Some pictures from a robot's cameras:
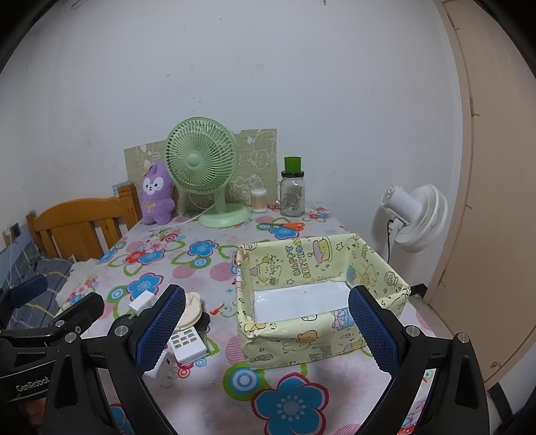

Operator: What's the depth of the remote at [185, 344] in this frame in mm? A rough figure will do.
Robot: 224 mm
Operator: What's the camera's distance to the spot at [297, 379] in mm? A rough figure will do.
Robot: 196 mm
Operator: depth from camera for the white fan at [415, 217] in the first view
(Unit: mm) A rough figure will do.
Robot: 629 mm
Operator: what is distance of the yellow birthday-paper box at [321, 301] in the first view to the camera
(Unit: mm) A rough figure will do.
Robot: 309 mm
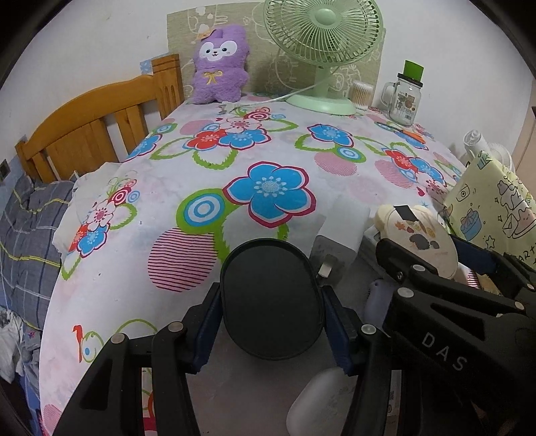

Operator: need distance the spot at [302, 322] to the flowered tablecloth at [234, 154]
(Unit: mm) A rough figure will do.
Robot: 204 mm
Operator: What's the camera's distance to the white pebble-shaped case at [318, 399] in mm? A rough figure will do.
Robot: 82 mm
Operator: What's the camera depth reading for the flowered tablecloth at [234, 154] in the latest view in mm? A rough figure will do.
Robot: 234 mm
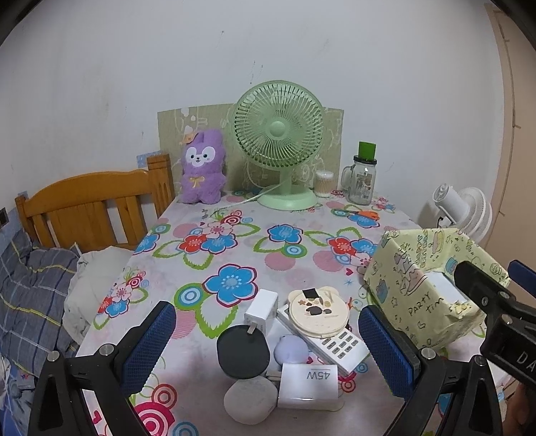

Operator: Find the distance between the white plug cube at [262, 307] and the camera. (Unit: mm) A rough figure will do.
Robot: 238 mm
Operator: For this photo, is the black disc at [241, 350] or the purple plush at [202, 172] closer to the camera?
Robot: the black disc
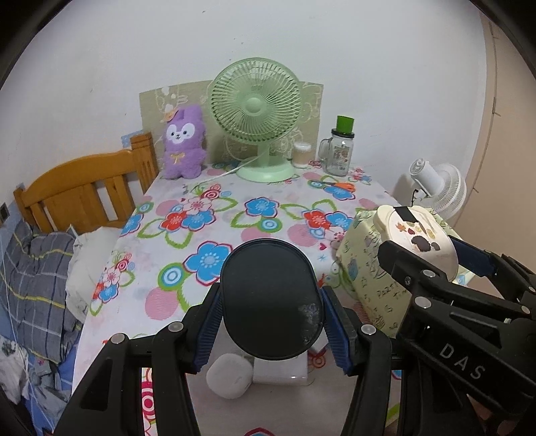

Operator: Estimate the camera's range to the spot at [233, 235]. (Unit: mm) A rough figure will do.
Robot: 373 mm
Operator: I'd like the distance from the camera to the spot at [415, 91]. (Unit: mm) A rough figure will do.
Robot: 528 mm
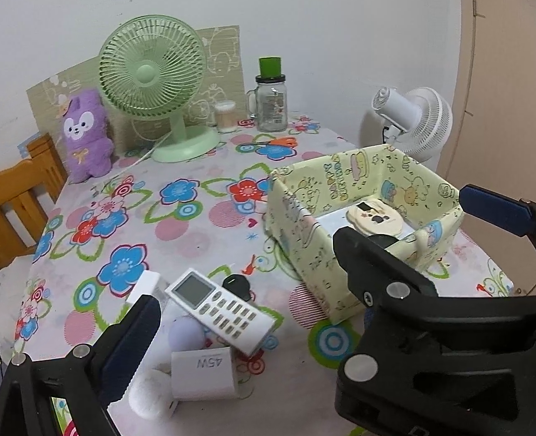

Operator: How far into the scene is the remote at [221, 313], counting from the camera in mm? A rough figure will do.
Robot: 235 mm
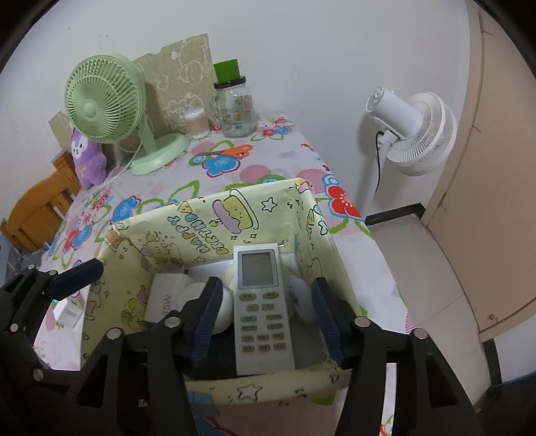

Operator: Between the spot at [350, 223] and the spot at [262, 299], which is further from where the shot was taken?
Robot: the spot at [350, 223]
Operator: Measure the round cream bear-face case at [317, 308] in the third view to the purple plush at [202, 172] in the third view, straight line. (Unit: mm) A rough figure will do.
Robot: 479 mm
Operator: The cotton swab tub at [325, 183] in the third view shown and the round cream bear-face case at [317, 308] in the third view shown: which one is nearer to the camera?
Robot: the round cream bear-face case
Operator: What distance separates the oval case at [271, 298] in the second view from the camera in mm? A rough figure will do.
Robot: 110 mm
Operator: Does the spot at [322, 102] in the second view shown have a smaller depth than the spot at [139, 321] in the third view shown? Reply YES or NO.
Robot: NO
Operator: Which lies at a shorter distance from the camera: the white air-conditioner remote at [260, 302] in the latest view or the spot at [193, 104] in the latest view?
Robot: the white air-conditioner remote at [260, 302] in the latest view
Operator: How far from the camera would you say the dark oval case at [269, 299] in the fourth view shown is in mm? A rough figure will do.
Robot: 110 mm
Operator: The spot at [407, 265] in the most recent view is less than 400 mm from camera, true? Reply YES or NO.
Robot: NO
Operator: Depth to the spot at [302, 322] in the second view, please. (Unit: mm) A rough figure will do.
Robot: 102 mm
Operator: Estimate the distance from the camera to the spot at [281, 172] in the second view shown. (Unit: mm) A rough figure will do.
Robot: 212 mm
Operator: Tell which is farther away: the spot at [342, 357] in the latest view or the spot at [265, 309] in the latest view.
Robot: the spot at [265, 309] in the latest view
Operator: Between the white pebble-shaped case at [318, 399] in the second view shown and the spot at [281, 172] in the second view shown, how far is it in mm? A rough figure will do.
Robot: 202 mm
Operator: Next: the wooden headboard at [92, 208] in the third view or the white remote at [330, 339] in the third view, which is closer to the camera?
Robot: the white remote
